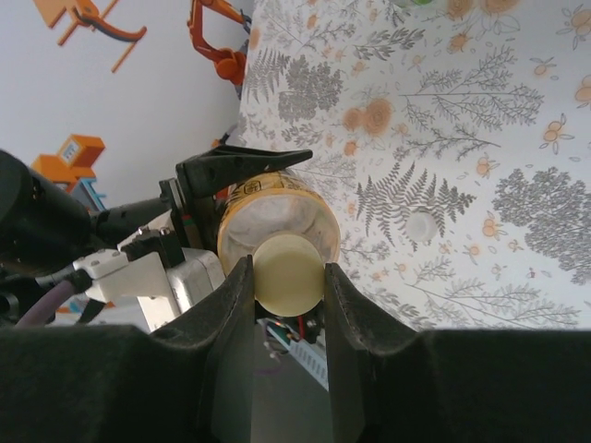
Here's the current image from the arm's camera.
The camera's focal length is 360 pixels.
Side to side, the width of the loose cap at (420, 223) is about 35 mm.
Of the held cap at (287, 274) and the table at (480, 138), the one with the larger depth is the table.
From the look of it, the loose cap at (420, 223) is 404 mm from the camera.
